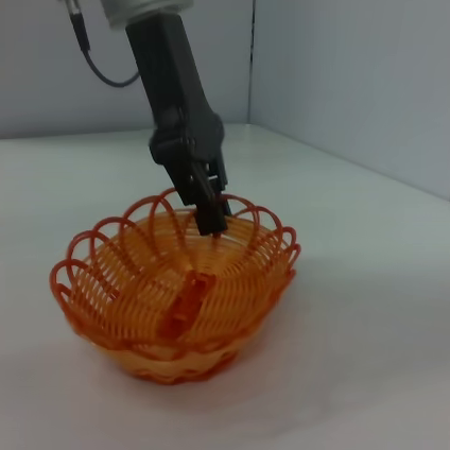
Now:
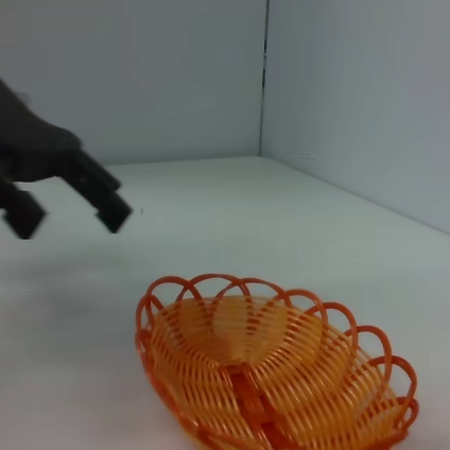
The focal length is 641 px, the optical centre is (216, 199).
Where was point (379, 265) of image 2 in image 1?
[365, 223]
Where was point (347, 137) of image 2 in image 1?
[335, 102]
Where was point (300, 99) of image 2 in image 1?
[289, 66]
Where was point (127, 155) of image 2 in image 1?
[118, 123]
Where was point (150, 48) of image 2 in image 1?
hidden
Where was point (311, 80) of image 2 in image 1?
[299, 46]
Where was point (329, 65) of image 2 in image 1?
[317, 31]
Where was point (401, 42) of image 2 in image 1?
[388, 7]
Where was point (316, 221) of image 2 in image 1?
[305, 183]
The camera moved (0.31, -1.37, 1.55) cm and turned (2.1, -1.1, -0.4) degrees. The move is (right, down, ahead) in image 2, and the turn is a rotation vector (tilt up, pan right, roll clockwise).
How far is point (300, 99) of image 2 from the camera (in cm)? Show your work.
In image 1: (289, 66)
Lens distortion: small
Without the rotation = (289, 66) rotated by (-2.1, 1.1, 0.4) degrees = (302, 91)
Parallax in y = 91 - 99 = -8 px, too small to triangulate
Depth ≈ 83.4 cm
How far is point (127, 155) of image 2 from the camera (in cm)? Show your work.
In image 1: (118, 123)
Lens distortion: small
Without the rotation = (118, 123) rotated by (-2.1, 1.1, 0.4) degrees = (131, 146)
Parallax in y = 146 - 155 = -9 px, too small to triangulate
Depth ≈ 86.8 cm
